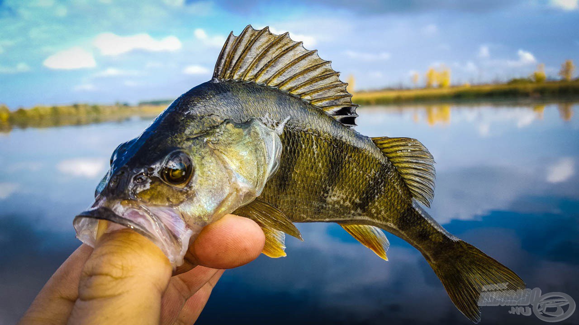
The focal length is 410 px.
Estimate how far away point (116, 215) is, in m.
0.100
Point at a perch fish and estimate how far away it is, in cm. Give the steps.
Position in the image: (282, 168)
Endpoints: (122, 144), (521, 283)
Apparent size = sqrt((521 - 122)^2 + (283 - 144)^2) = 423 px
Real size ≈ 14.0 cm
Depth = focal length * real size / apparent size = 410 * 14.0 / 423 = 13.6 cm
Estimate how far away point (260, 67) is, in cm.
13.9
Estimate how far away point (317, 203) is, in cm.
14.1
